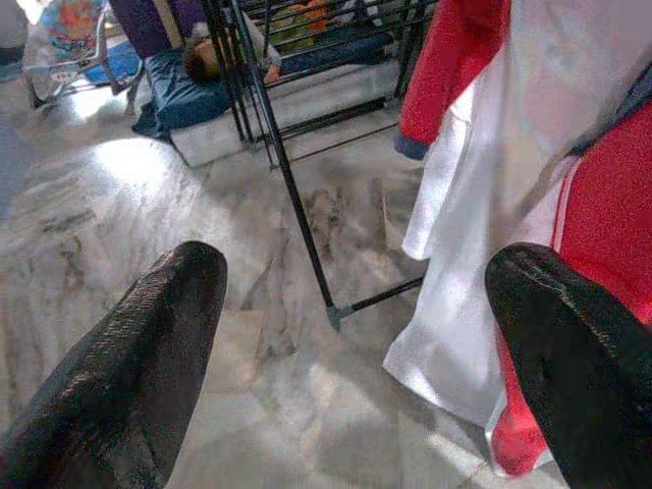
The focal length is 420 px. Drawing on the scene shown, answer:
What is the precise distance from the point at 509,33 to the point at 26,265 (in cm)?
124.8

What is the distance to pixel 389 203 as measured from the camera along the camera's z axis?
3.550 feet

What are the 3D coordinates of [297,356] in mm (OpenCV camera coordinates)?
(-64, 232, 850)

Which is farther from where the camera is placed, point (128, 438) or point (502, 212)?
point (502, 212)

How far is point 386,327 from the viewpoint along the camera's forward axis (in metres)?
0.87

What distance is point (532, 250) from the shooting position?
95 mm

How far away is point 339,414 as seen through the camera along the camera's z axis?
0.76m

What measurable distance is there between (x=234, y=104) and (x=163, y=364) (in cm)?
118.8

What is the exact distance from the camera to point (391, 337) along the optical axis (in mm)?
849

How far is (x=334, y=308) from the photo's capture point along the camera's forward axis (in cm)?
84.8

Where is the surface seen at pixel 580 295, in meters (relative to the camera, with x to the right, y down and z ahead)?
(0.045, 0.009, 0.074)

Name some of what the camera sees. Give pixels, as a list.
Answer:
- red garment (611,234)

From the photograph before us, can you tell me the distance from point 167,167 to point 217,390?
0.79 m

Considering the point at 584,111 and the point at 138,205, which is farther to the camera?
the point at 138,205

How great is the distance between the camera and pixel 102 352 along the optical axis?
0.198ft

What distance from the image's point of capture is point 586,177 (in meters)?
0.30

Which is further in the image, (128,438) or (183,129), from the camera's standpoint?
(183,129)

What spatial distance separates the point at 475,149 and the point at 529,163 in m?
0.07
